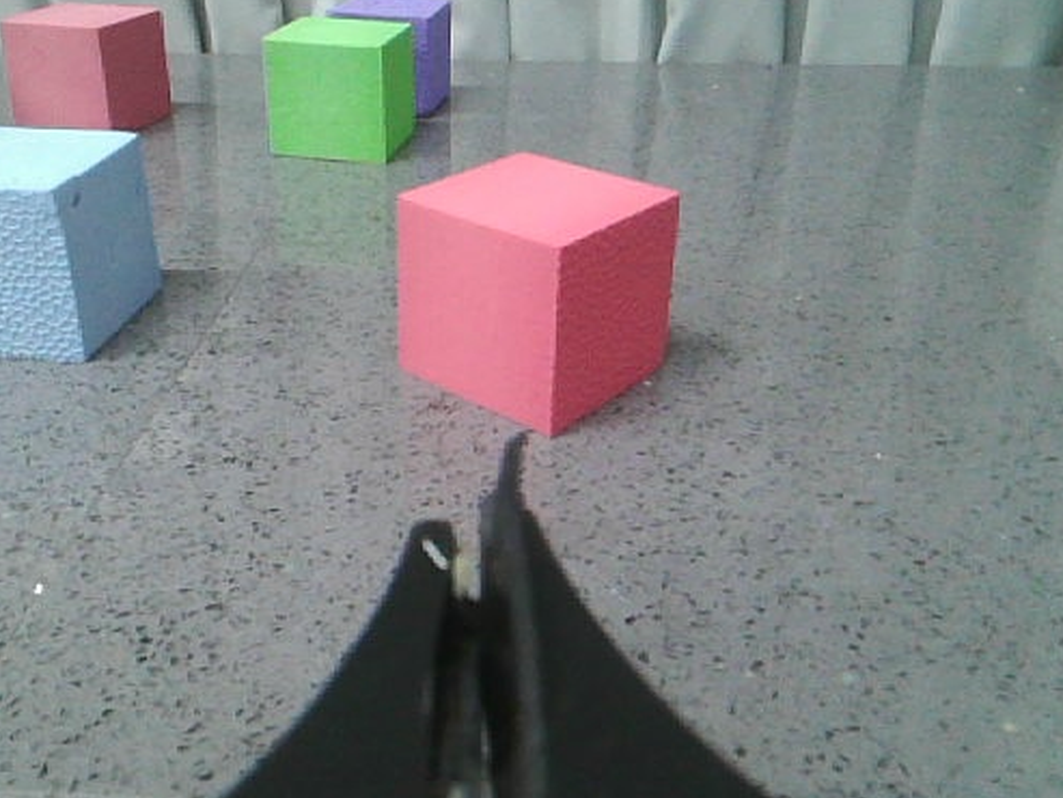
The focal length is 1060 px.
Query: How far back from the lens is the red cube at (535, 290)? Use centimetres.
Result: The camera is 28.9 centimetres from the red cube at (535, 290).
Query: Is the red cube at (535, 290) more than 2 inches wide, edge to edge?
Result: Yes
